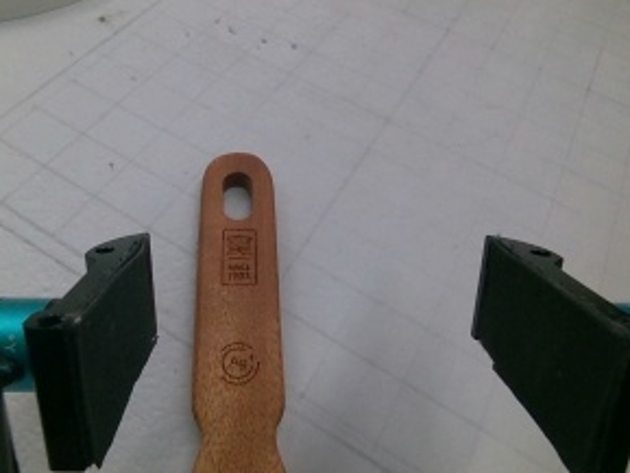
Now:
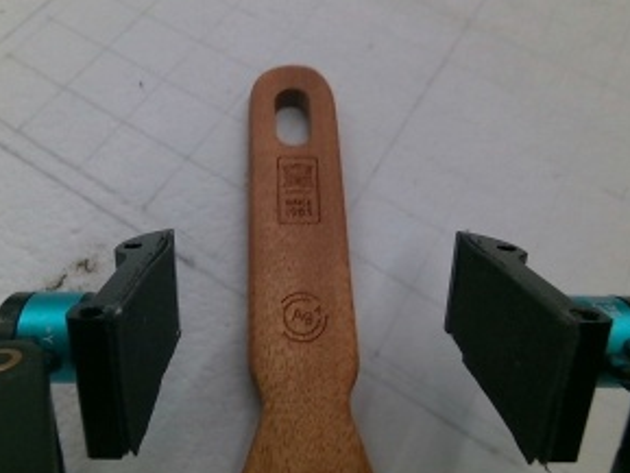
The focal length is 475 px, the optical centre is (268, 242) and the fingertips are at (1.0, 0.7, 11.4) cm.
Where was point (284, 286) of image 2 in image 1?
[224, 337]
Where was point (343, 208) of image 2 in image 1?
[276, 272]
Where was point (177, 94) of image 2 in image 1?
[142, 174]
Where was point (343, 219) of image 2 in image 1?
[276, 281]
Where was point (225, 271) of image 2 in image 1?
[176, 325]
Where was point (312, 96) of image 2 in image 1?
[255, 179]
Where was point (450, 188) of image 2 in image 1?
[368, 256]
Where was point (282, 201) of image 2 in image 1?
[225, 266]
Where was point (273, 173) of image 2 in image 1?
[219, 242]
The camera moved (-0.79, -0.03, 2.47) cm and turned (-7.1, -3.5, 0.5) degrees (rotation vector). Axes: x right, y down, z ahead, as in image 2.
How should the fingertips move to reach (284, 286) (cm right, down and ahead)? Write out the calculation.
Same point in image 1: (224, 337)
Lens distortion: small
Corrected for the turn = (224, 337) rotated by (7.1, 3.5, -0.5) degrees = (254, 277)
Shift in x = 254 − 284 = -30 px
Pixels from centre = 254 − 268 = -14 px
Depth = (focal length × move right − pixels from centre × move ahead) / shift = (475 × (-0.79) − (-14) × 2.47) / (-30) = (-375.25 − (-34.58)) / (-30) = -340.67 / (-30) = 11.4 cm
Right of the camera = (x − centre x) × depth / focal length = (284 − 268) × 11.4 / 475 = 0.4 cm
Down from the camera = (y − centre y) × depth / focal length = (286 − 242) × 11.4 / 475 = 1.1 cm
From the fingertips = (right, down, depth) − fingertips = (0.4, 1.1, 11.4) − (1.0, 0.7, 11.4) = (-0.6, 0.4, 0.0) cm
Would closing now pinch that exact spot? yes
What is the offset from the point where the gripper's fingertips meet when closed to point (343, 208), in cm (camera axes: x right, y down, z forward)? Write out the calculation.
Same point in image 1: (276, 272)
Lens distortion: small
Corrected for the turn = (276, 272) rotated by (7.1, 3.5, -0.5) degrees = (305, 213)
Shift in x = 305 − 343 = -38 px
Pixels from centre = 305 − 268 = 37 px
Depth = (focal length × move right − pixels from centre × move ahead) / shift = (475 × (-0.79) − 37 × 2.47) / (-38) = (-375.25 − 91.39) / (-38) = -466.64 / (-38) = 12.3 cm
Right of the camera = (x − centre x) × depth / focal length = (343 − 268) × 12.3 / 475 = 1.9 cm
Down from the camera = (y − centre y) × depth / focal length = (208 − 242) × 12.3 / 475 = -0.9 cm
From the fingertips = (right, down, depth) − fingertips = (1.9, -0.9, 12.3) − (1.0, 0.7, 11.4) = (0.9, -1.6, 0.9) cm
Would closing now pinch that exact spot? maybe
